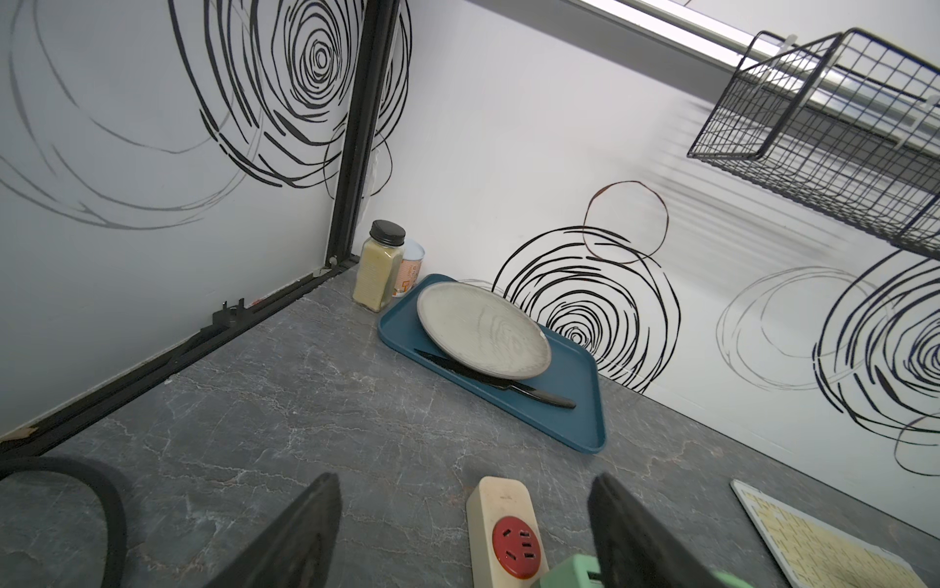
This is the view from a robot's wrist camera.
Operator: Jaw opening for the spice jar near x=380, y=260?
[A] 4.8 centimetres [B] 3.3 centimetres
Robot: [A]
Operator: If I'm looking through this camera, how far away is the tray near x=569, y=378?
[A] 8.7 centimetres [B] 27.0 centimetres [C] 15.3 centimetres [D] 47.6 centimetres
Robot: [D]
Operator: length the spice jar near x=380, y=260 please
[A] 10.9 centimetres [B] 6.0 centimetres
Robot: [A]
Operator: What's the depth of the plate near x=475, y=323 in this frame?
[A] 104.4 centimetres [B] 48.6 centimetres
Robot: [B]
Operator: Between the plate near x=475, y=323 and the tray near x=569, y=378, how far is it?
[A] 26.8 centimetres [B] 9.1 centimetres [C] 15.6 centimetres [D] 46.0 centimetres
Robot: [C]
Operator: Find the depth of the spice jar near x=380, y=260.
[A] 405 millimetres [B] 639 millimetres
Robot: [A]
